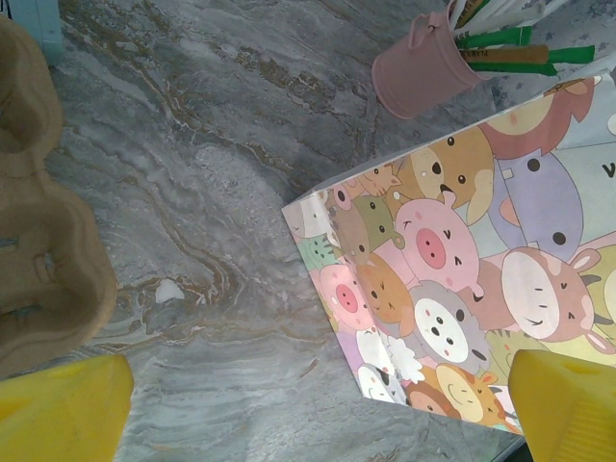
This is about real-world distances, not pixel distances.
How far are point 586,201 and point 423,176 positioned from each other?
0.085m

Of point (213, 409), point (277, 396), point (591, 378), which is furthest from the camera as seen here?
point (277, 396)

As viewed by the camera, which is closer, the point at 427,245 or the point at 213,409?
the point at 427,245

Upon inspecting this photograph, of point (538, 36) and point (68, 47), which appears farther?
point (538, 36)

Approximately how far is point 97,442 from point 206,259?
0.239m

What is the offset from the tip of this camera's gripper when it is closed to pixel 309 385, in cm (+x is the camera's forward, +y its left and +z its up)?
(25.7, 0.4, -10.8)

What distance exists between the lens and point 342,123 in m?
0.433

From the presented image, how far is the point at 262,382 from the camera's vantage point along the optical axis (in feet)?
1.065

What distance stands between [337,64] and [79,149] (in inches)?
11.65

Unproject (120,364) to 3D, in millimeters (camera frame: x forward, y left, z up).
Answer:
(90, 46, -32)

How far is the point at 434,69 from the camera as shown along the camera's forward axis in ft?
1.352

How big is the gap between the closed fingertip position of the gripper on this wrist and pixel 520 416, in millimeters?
50

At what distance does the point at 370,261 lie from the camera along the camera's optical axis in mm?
295

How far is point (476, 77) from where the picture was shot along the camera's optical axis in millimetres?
398

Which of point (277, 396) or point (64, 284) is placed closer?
point (64, 284)

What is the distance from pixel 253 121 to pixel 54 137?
0.176 m

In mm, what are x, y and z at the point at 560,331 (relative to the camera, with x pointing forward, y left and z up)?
(192, -128, -52)

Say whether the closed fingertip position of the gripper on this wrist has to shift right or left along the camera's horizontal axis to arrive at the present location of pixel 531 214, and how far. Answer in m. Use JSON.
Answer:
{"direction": "right", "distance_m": 0.106}

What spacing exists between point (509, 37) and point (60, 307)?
15.91 inches

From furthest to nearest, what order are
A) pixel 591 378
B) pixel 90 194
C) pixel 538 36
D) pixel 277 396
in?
pixel 538 36
pixel 277 396
pixel 90 194
pixel 591 378

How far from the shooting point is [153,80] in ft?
1.035

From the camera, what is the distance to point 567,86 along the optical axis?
0.156m

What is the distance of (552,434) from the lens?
3.05 inches

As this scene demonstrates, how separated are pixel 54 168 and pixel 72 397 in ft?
0.809

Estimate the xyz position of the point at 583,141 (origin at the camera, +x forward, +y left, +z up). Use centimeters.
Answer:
(15.8, -11.5, 3.8)

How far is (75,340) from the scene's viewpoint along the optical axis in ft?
0.712

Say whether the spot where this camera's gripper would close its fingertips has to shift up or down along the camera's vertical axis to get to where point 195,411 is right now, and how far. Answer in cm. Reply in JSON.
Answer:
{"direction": "down", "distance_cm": 10.4}
